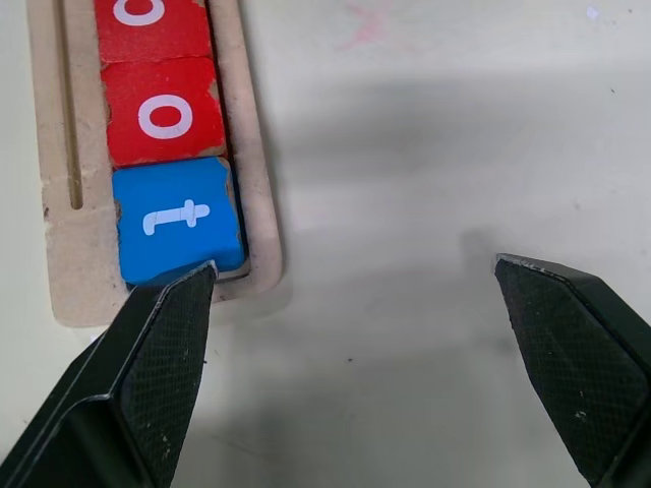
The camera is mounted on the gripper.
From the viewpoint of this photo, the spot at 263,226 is 5 in away.
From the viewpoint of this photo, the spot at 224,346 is 4 in away.
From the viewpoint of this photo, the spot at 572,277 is 3 in away.
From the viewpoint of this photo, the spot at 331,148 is 5 in away.
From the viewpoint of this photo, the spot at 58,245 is 4 in away.
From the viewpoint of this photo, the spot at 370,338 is 5 in away.
